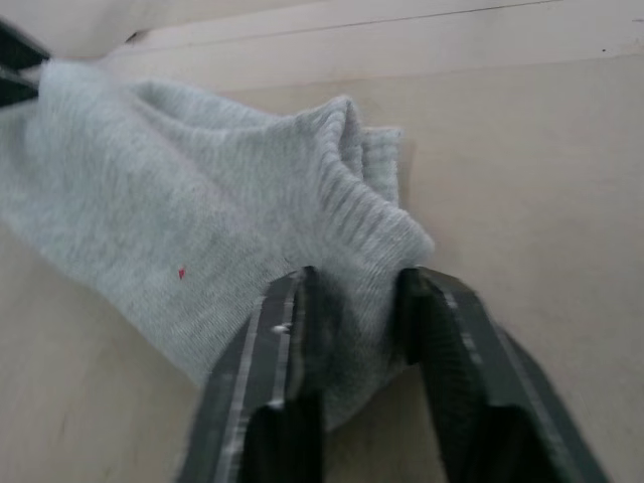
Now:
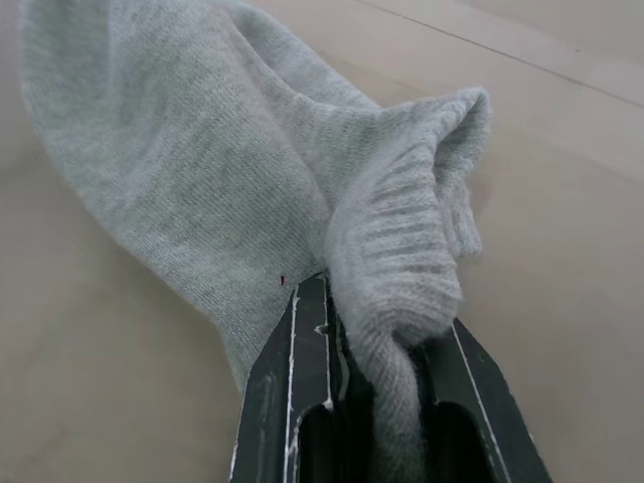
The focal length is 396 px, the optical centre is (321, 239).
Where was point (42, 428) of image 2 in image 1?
[118, 466]
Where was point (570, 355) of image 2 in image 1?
[520, 236]
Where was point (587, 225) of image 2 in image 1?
[503, 129]
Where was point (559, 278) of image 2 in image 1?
[493, 180]
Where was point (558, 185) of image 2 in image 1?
[469, 109]
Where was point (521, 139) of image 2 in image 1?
[426, 87]
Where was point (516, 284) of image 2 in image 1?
[457, 199]
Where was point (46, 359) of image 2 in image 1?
[104, 413]
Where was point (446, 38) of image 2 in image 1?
[339, 38]
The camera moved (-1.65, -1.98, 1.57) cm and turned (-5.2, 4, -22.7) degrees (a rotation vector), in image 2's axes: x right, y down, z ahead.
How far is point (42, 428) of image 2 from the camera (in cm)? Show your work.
Match in image 1: (118, 466)
Lens distortion: small
Without the rotation = (118, 466) rotated by (5.2, -4, 22.7) degrees = (24, 330)
Disparity in y = 330 - 428 = -98 px
Pixels from centre = 330 - 239 = 91 px
Depth = (focal length * move down - pixels from centre * move ahead) / disparity = (396 * (-1.98) - 91 * 1.57) / (-98) = (-784.08 - 142.87) / (-98) = -926.95 / (-98) = 9.5 cm
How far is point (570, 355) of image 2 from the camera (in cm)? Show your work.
Match in image 1: (520, 236)
Lens distortion: small
Without the rotation = (520, 236) rotated by (5.2, -4, 22.7) degrees = (480, 271)
Disparity in x = 480 - 570 = -90 px
Pixels from centre = 480 - 321 = 159 px
Depth = (focal length * move right - pixels from centre * move ahead) / disparity = (396 * (-1.65) - 159 * 1.57) / (-90) = (-653.4 - 249.63) / (-90) = -903.03 / (-90) = 10.0 cm
